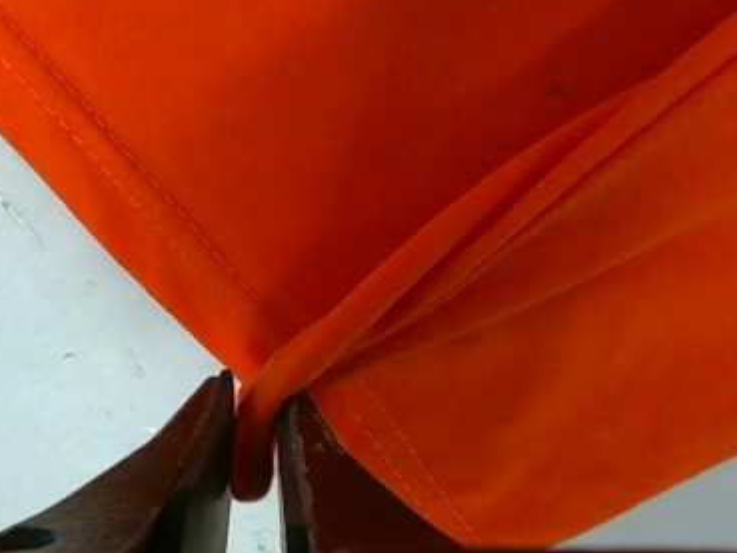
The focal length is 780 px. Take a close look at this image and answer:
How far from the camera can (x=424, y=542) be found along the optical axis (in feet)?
0.245

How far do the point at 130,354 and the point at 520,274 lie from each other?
8.8cm

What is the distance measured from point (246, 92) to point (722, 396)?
0.359 feet

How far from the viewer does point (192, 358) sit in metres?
0.174

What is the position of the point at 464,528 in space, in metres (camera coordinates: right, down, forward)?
(0.021, 0.057, 0.177)

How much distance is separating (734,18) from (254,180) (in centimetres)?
8.6

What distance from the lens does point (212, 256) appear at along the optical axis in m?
0.160

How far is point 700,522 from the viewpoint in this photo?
19.2 cm

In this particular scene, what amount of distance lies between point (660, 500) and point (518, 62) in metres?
0.109

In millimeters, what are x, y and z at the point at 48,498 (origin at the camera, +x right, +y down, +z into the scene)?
(-82, 57, 191)

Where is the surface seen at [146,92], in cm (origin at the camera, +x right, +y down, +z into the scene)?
(-4.3, -3.5, 14.8)

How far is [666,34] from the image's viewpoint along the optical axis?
143 mm

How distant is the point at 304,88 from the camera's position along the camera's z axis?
14.7cm

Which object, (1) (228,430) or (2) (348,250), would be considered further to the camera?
(2) (348,250)

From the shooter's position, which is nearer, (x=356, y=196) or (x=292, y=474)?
(x=292, y=474)

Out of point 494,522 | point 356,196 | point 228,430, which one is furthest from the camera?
point 494,522

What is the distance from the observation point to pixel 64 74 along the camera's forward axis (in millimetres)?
146

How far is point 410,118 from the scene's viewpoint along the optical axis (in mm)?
149

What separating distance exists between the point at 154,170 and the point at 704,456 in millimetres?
128

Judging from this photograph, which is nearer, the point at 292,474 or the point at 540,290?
the point at 292,474

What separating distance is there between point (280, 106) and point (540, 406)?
7.8 centimetres

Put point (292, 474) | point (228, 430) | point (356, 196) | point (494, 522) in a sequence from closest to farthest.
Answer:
point (292, 474) < point (228, 430) < point (356, 196) < point (494, 522)

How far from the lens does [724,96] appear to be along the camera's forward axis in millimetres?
134
